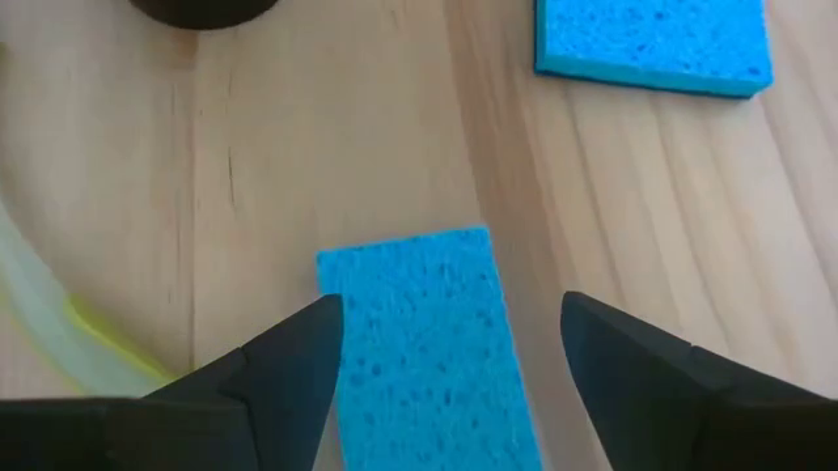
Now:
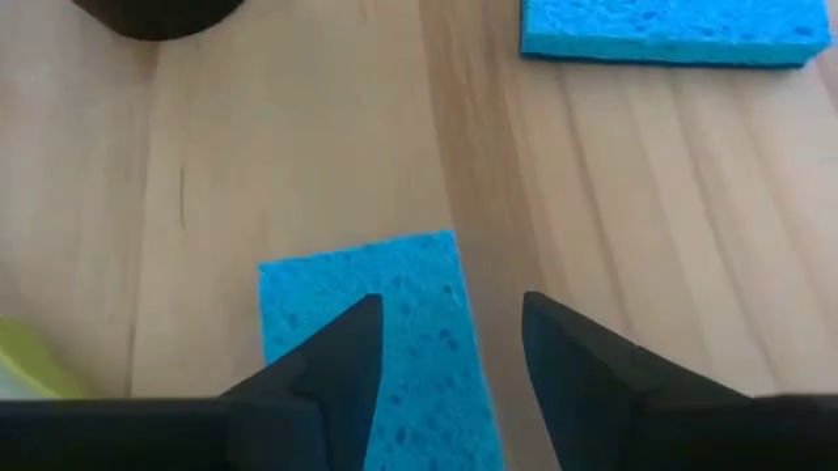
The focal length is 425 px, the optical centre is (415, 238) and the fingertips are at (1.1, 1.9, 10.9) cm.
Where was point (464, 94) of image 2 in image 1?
[487, 100]
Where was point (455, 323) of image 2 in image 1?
[490, 305]
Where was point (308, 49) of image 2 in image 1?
[344, 49]
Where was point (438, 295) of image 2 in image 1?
[476, 281]
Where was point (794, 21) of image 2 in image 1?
[748, 62]
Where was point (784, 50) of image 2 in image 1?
[740, 85]
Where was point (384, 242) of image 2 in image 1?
[428, 236]
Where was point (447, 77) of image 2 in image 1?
[472, 84]
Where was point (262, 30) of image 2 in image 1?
[300, 28]
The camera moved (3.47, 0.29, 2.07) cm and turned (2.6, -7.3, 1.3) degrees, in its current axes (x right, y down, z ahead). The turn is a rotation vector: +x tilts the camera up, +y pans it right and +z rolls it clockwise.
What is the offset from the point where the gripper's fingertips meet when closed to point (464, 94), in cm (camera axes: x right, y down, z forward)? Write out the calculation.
Same point in image 1: (487, 100)
Lens distortion: small
Without the rotation = (487, 100) rotated by (-2.6, 7.3, -1.3) degrees = (540, 115)
Disparity in x = 540 - 464 = 76 px
Pixels from centre = 540 - 415 = 125 px
Depth = (focal length * move right - pixels from centre * move ahead) / disparity = (425 * 3.47 - 125 * 2.07) / 76 = (1474.75 - 258.75) / 76 = 1216 / 76 = 16.0 cm
Right of the camera = (x - centre x) * depth / focal length = (464 - 415) * 16.0 / 425 = 1.8 cm
Down from the camera = (y - centre y) * depth / focal length = (94 - 238) * 16.0 / 425 = -5.4 cm
From the fingertips = (right, down, depth) - fingertips = (1.8, -5.4, 16.0) - (1.1, 1.9, 10.9) = (0.7, -7.3, 5.1) cm
Between the fingers? no
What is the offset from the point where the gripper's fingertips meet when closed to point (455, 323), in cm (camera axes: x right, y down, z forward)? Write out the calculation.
Same point in image 1: (490, 305)
Lens distortion: small
Without the rotation = (490, 305) rotated by (-2.6, 7.3, -1.3) degrees = (550, 325)
Disparity in x = 550 - 455 = 95 px
Pixels from centre = 550 - 415 = 135 px
Depth = (focal length * move right - pixels from centre * move ahead) / disparity = (425 * 3.47 - 135 * 2.07) / 95 = (1474.75 - 279.45) / 95 = 1195.3 / 95 = 12.6 cm
Right of the camera = (x - centre x) * depth / focal length = (455 - 415) * 12.6 / 425 = 1.2 cm
Down from the camera = (y - centre y) * depth / focal length = (323 - 238) * 12.6 / 425 = 2.5 cm
From the fingertips = (right, down, depth) - fingertips = (1.2, 2.5, 12.6) - (1.1, 1.9, 10.9) = (0.1, 0.6, 1.7) cm
Between the fingers? maybe
